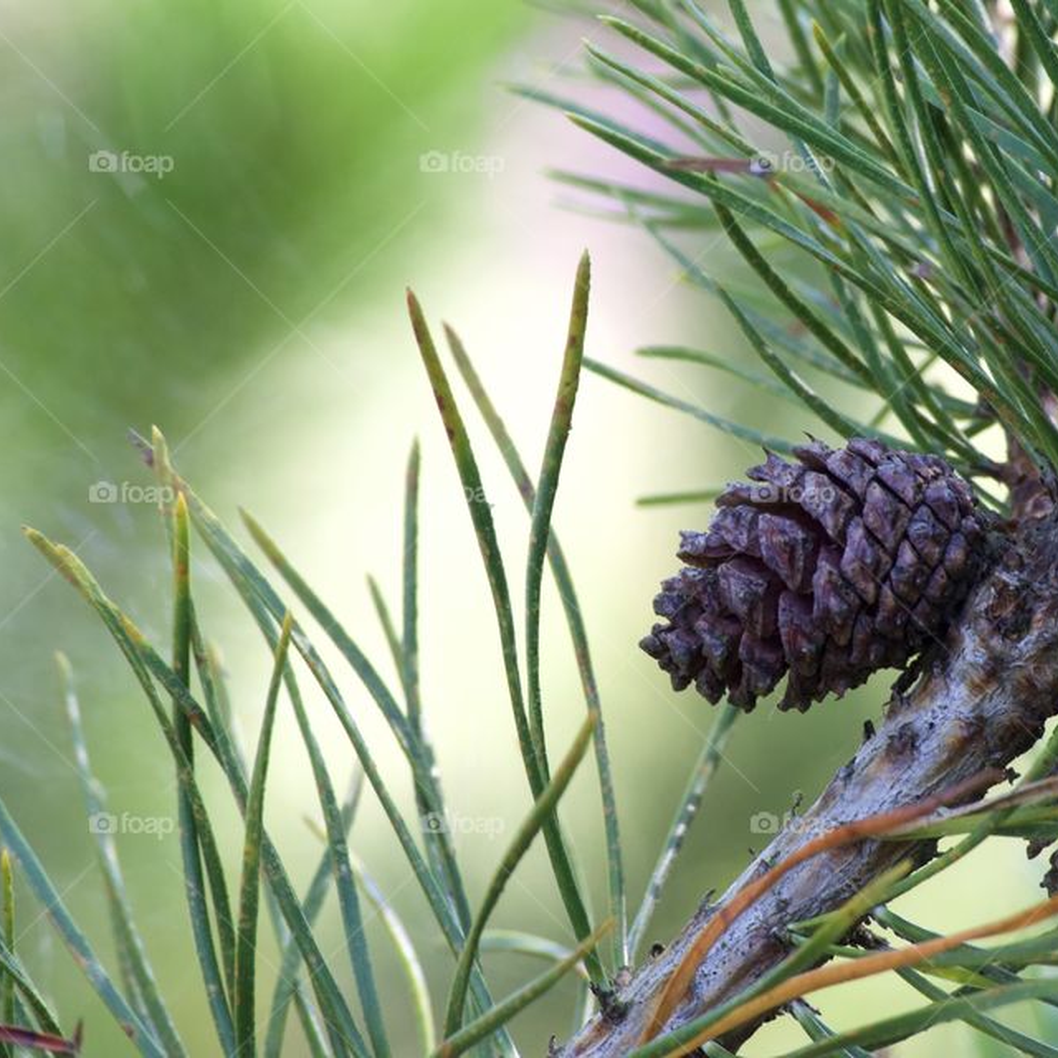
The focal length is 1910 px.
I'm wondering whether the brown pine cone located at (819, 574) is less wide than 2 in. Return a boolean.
true
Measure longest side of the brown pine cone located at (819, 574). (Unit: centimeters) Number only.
4.0
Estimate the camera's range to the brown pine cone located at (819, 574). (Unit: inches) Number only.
8.4
